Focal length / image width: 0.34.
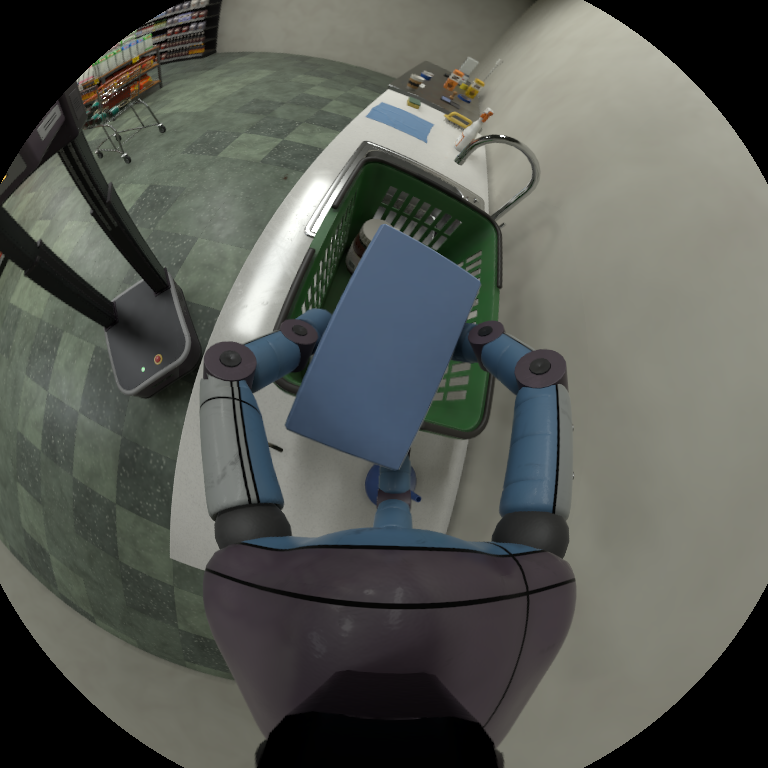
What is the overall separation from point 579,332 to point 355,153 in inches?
32.29

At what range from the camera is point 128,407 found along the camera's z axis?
3.164 feet

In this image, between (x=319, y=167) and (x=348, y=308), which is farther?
(x=319, y=167)

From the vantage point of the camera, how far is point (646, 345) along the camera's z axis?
0.25m

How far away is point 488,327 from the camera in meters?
0.10

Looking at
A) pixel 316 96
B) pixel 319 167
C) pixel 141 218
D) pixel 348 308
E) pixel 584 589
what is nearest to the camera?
pixel 348 308

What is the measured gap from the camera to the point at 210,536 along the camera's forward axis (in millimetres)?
377

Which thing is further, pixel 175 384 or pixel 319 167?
pixel 175 384

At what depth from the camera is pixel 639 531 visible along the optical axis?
18.3 cm

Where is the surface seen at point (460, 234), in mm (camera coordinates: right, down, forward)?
(159, -311, 466)

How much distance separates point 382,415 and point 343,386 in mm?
19

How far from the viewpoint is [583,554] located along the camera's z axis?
0.809 ft

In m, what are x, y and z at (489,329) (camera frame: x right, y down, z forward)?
(0.043, -0.022, 0.099)

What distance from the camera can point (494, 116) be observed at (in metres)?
0.88

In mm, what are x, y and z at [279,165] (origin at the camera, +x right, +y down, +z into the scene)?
(-830, -1734, 1439)

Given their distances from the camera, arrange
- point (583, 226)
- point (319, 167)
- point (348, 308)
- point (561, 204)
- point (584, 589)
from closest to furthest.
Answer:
point (348, 308) < point (584, 589) < point (583, 226) < point (561, 204) < point (319, 167)

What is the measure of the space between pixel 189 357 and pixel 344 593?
1.33 m

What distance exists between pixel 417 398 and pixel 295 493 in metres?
0.45

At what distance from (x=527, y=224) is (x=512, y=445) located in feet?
2.58

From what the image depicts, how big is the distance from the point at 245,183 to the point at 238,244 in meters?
0.62

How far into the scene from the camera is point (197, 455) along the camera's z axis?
0.40 m

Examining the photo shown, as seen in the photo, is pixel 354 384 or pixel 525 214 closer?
pixel 354 384

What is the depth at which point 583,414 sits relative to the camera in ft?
1.11
